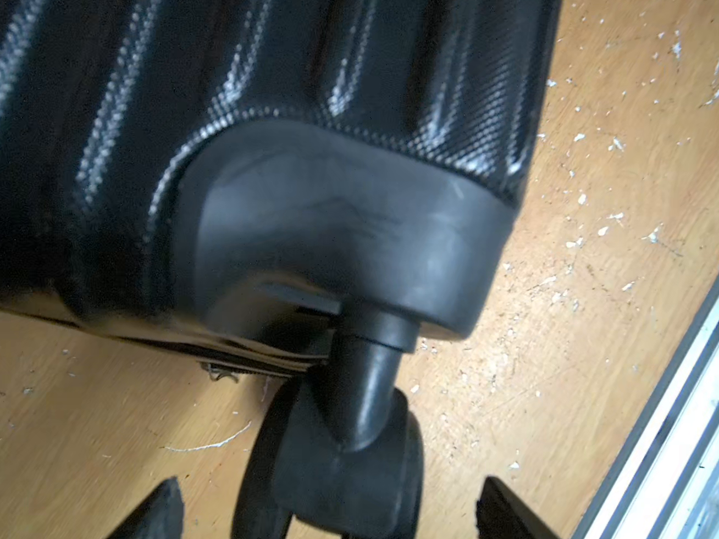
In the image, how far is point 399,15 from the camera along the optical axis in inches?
2.74

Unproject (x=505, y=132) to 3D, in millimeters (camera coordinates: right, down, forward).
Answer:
(25, -23, 71)

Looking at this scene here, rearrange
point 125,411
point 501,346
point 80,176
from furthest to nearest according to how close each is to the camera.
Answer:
point 501,346, point 125,411, point 80,176

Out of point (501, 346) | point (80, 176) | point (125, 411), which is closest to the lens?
point (80, 176)

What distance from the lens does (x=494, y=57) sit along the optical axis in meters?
0.07

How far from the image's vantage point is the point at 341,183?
0.07 metres

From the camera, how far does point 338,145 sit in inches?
2.57

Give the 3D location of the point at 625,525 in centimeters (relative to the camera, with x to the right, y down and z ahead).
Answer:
(20.1, 18.4, 30.5)

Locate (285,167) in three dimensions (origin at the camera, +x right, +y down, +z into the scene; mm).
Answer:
(-13, -17, 65)

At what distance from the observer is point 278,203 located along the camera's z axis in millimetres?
65

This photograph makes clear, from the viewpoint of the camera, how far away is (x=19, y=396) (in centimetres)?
23.8

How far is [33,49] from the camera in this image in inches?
2.44

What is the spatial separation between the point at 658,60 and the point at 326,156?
42.8 cm

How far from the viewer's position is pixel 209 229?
0.06 m

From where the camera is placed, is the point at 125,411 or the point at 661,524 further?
the point at 661,524

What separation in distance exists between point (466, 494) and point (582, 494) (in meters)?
0.09

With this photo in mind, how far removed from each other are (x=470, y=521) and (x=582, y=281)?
19.9cm

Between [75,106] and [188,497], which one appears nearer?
[75,106]

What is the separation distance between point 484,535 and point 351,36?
10.5cm

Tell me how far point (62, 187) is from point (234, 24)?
0.132 feet

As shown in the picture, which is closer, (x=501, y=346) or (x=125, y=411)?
(x=125, y=411)

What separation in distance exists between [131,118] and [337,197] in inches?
1.55

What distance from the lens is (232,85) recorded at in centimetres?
6.3
